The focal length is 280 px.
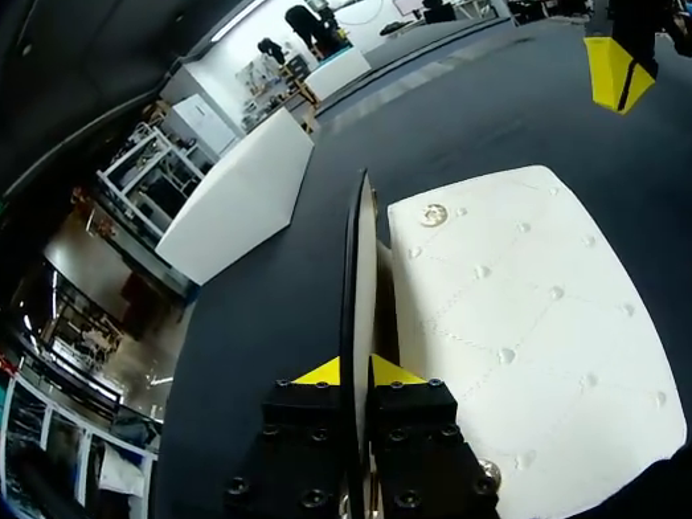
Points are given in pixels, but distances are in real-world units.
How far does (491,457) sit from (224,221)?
0.51 m

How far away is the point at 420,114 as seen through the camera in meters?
0.48

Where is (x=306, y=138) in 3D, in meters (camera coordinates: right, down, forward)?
(-0.113, -0.336, 0.725)

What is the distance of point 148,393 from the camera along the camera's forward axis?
2.68 metres

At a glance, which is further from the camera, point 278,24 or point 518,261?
point 278,24

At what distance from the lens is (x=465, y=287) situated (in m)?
0.13

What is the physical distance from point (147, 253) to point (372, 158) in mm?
3312

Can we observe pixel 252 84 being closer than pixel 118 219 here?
No

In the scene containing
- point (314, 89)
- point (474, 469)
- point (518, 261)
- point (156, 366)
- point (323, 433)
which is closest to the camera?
point (474, 469)

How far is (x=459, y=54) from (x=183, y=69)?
520.0 centimetres

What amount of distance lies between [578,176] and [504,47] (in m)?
0.61

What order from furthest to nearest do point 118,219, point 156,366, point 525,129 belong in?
point 156,366 → point 118,219 → point 525,129

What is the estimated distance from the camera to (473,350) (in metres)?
0.11

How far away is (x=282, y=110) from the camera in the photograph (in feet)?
2.19

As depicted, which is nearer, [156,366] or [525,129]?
[525,129]

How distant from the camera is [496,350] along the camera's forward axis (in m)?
0.11

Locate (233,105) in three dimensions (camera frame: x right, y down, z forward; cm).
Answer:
(-220.9, -297.0, 452.5)

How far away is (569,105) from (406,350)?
39.6cm

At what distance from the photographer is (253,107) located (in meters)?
4.67

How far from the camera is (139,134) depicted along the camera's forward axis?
292.9cm

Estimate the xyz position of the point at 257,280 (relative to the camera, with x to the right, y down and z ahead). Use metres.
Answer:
(-0.145, 0.033, 0.443)

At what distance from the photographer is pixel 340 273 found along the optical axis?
1.054 feet

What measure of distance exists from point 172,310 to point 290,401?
14.297ft
